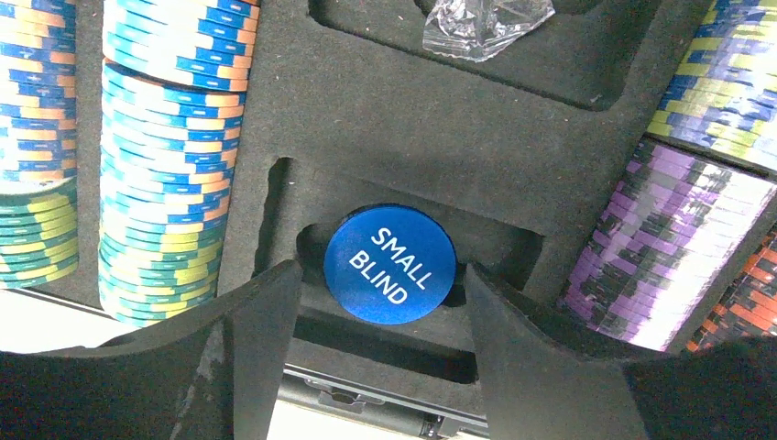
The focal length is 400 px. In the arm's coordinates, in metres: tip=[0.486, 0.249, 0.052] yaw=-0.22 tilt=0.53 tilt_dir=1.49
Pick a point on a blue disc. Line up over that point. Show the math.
Blue disc: at (389, 258)
Going straight down, the gripper lands at: (380, 268)
Error right in the picture ≈ 0.003 m
Error up in the picture ≈ 0.004 m
Picture right, in the arm's axes = (cos(yaw), sin(yaw)) = (cos(-0.22), sin(-0.22)) = (0.976, -0.218)
Picture up, in the arm's axes = (-sin(yaw), cos(yaw)) = (0.218, 0.976)
Move = error right * picture right + error up * picture up = 0.003 * (0.976, -0.218) + 0.004 * (0.218, 0.976) = (0.004, 0.003) m
Target = tip + move = (0.486, 0.249) + (0.004, 0.003) = (0.490, 0.252) m
Length of the move = sqrt(0.004^2 + 0.003^2) = 0.005 m
Lined up before moving (within 0.02 m)? 0.005 < 0.02, so yes
